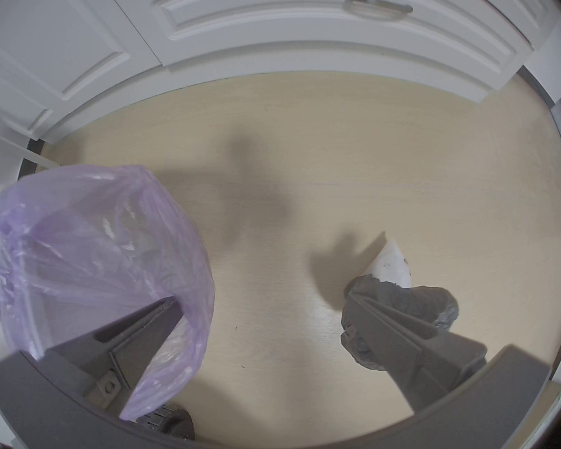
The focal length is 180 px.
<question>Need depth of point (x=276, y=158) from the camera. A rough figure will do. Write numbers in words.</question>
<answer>two hundred eighty-three millimetres</answer>
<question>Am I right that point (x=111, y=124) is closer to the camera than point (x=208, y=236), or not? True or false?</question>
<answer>false</answer>
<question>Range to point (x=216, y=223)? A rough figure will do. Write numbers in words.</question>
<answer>two hundred seventy-nine millimetres</answer>
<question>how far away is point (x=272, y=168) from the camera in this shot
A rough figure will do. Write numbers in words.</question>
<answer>two hundred eighty-two millimetres</answer>
